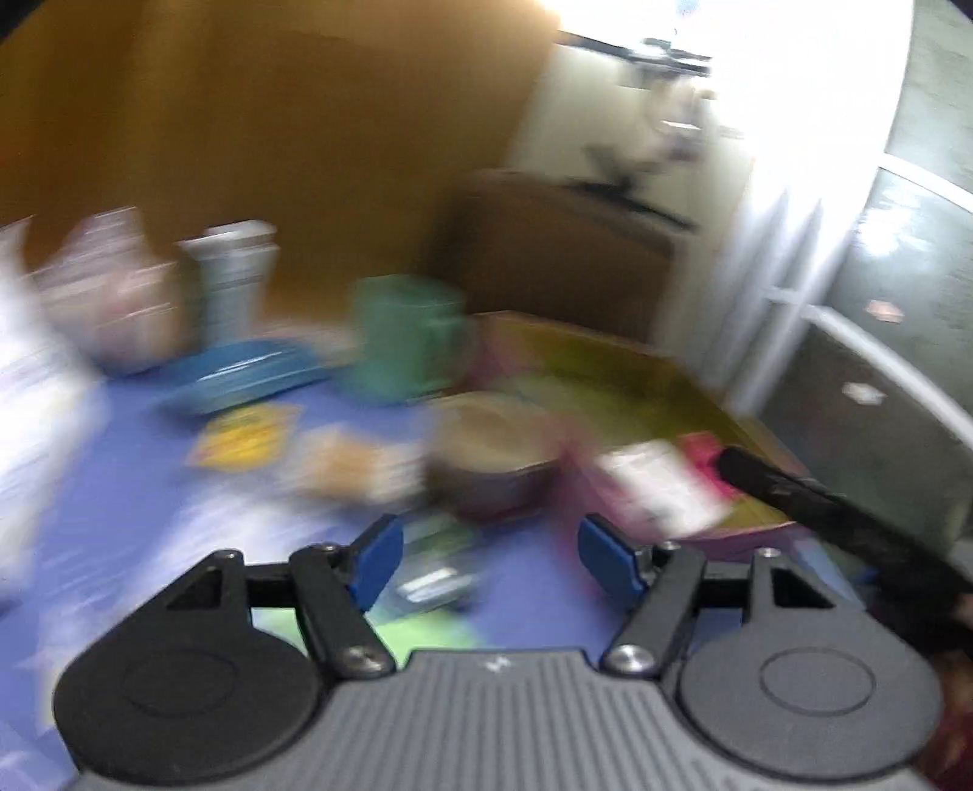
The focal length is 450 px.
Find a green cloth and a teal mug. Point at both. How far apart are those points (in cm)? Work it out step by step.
Green cloth: at (420, 633), depth ≈ 20.4 cm
Teal mug: at (404, 340), depth ≈ 37.7 cm
Gap in the image plane ≈ 17.7 cm
Depth gap = 37.7 - 20.4 = 17.3 cm
Total distance = √(gap in the image plane² + depth gap²) = √(17.7² + 17.3²) = 24.8 cm
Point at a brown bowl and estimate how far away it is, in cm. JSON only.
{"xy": [492, 457], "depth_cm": 28.1}
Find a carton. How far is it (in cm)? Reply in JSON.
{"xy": [234, 277], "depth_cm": 28.8}
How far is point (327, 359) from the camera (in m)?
0.42
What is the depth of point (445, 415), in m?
0.30
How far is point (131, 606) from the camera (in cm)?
14.9
